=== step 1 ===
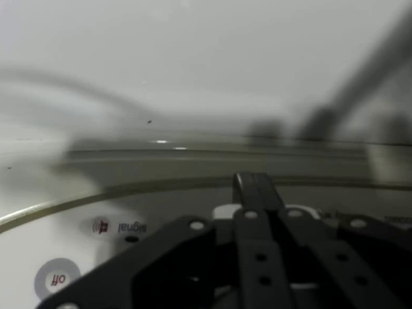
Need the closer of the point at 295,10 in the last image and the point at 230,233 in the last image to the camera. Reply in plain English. The point at 230,233 in the last image is nearer the lens.
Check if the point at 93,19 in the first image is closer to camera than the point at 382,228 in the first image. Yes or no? no
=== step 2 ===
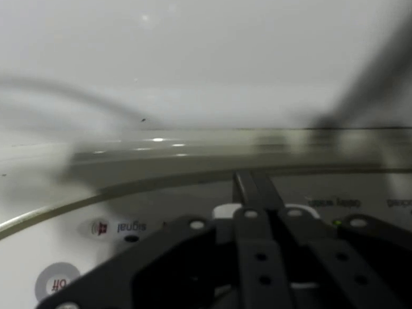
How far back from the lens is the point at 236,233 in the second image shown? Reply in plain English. Depth: 0.119 m.
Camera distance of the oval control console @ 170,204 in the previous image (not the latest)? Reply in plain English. Maybe 0.180 m.
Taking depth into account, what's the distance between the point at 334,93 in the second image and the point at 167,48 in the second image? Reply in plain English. That's roughly 0.085 m.
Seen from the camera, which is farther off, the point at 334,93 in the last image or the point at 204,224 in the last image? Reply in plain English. Probably the point at 334,93 in the last image.
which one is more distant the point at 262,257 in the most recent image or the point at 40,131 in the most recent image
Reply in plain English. The point at 40,131 in the most recent image.
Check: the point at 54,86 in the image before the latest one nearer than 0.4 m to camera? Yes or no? yes
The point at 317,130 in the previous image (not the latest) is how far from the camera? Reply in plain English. Roughly 0.205 m from the viewpoint.
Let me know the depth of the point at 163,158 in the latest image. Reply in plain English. It's 0.192 m away.
